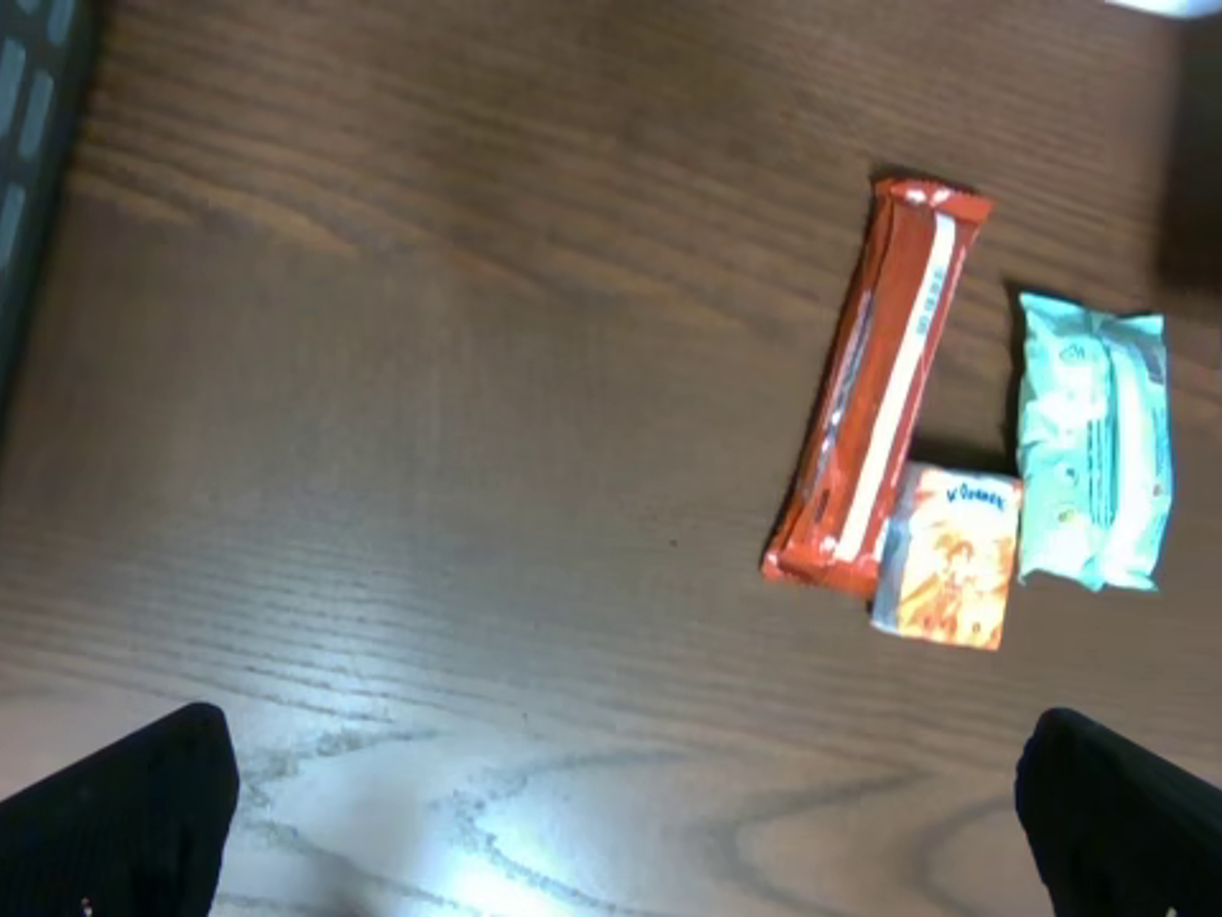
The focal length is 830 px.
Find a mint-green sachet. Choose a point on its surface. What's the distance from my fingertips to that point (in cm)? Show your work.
Where the fingertips would meet: pixel (613, 753), depth ≈ 9.5 cm
Mint-green sachet: pixel (1093, 416), depth ≈ 34.3 cm
Forward = object depth - fingertip depth = 34.3 - 9.5 = 24.8 cm
Right of the fingertips ≈ 19.7 cm
Down from the fingertips ≈ -5.2 cm
Distance = sqrt(forward^2 + right^2 + down^2) = sqrt(24.8^2 + 19.7^2 + (-5.2)^2) = 32.1 cm
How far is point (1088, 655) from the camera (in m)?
0.395
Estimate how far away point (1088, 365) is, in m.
0.342
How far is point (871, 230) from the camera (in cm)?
35.9
